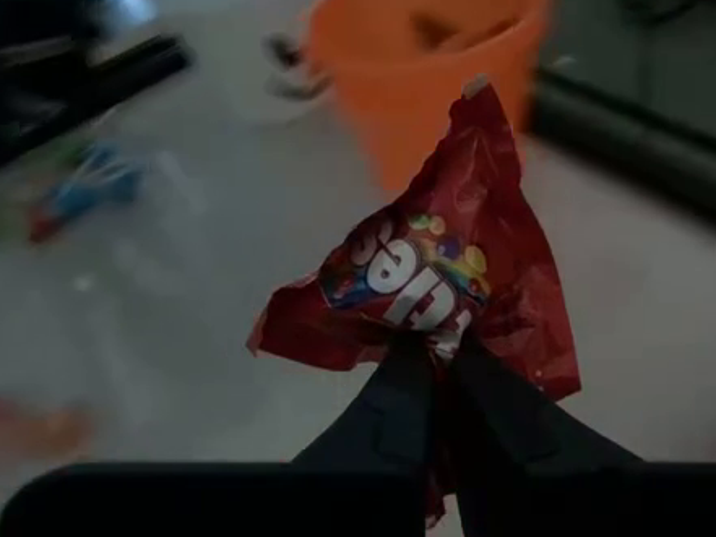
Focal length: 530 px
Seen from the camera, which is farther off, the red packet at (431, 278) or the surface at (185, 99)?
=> That would be the surface at (185, 99).
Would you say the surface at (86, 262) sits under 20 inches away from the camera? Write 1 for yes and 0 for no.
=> 1
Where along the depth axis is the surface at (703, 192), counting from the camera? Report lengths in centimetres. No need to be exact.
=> Around 30 centimetres.
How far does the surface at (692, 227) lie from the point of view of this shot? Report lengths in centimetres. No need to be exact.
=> About 30 centimetres from the camera.
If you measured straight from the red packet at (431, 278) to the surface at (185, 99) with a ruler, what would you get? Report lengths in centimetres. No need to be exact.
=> roughly 52 centimetres
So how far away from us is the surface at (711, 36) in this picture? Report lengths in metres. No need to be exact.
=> 1.69 metres from the camera.
